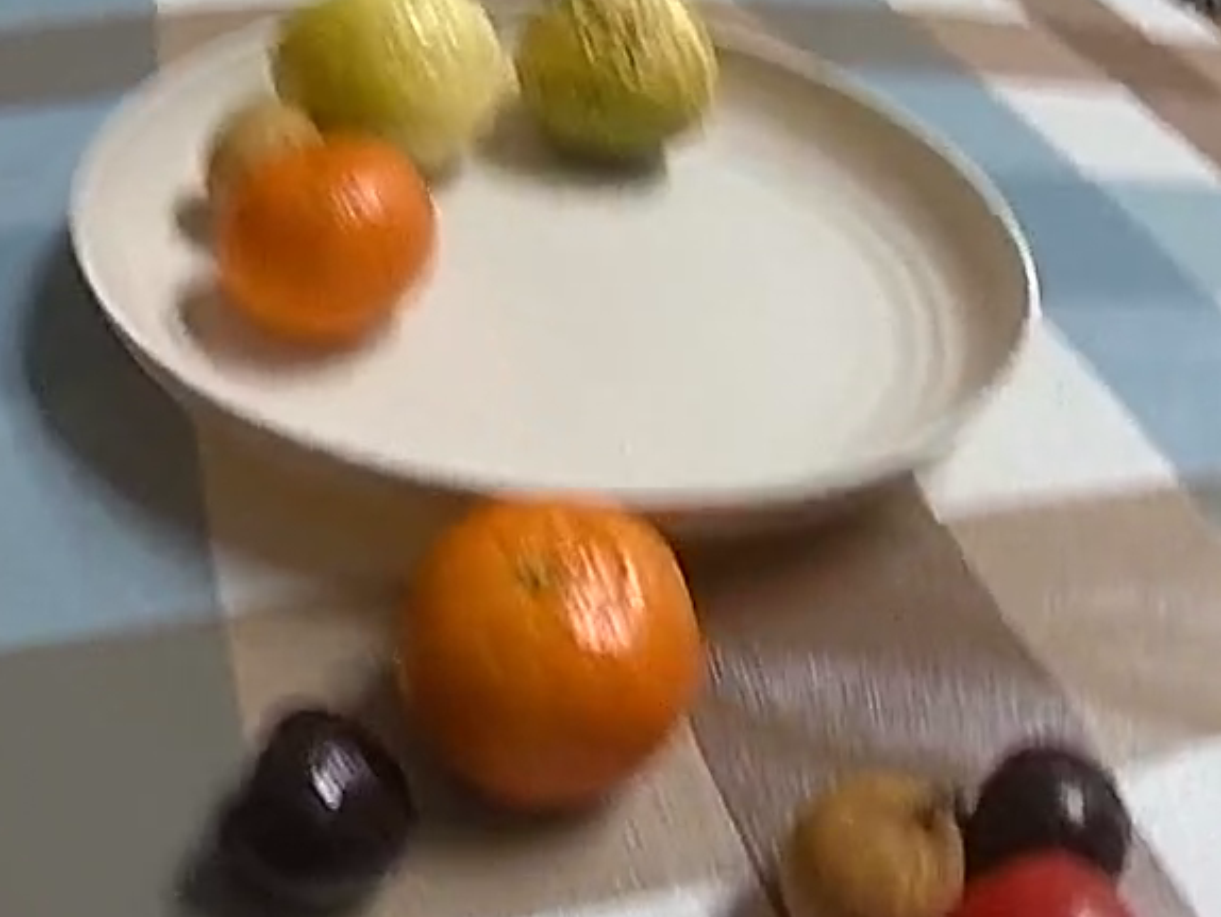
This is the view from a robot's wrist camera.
grip width for the orange at (554, 635): 4.0 cm
direct distance the cream plate at (779, 318)–the small brown fruit at (873, 856): 14.8 cm
